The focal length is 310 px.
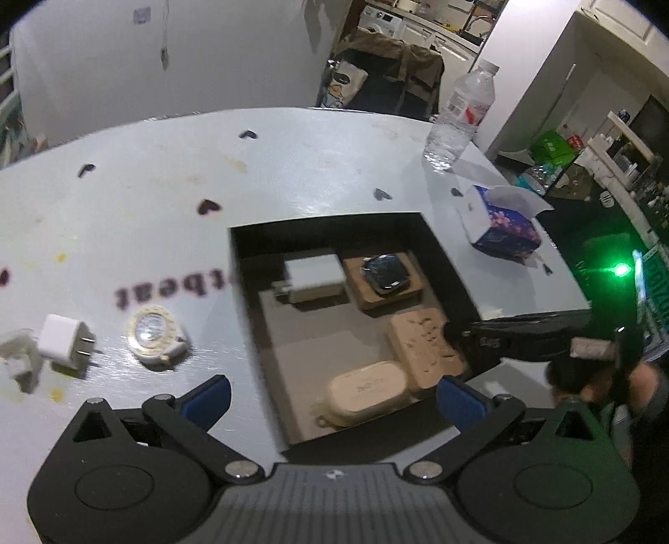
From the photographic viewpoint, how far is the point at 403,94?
0.989 m

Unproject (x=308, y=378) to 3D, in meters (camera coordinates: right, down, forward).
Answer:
(-0.021, 0.063, 0.265)

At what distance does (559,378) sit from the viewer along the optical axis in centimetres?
17.0

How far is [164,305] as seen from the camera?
0.262m

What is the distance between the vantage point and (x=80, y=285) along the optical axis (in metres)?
0.242

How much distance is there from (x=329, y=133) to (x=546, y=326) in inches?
17.81

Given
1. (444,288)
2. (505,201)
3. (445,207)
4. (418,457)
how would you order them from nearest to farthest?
(418,457) < (444,288) < (505,201) < (445,207)

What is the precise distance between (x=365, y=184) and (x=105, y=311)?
1.194 ft

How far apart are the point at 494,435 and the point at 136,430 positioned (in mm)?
106

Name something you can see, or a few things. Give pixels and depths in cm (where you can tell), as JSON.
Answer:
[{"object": "white charger", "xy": [312, 274], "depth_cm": 28.3}, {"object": "round tape measure", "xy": [155, 337], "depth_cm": 22.9}, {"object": "black box", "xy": [326, 224], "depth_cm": 27.9}, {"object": "small white plug", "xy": [63, 345]}, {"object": "carved wooden block", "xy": [422, 347], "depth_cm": 28.4}, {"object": "wooden stand", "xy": [375, 301], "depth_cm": 29.5}]

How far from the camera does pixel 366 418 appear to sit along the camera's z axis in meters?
0.229

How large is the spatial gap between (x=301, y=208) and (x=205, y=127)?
0.767 feet

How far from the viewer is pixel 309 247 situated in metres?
0.298

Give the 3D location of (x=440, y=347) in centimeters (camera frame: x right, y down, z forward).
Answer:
(10.5, 4.0, 29.2)

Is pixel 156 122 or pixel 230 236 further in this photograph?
pixel 156 122

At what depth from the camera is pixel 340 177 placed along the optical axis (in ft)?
1.355

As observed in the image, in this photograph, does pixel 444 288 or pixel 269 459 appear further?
pixel 444 288

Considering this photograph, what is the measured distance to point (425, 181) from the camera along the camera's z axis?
468 mm
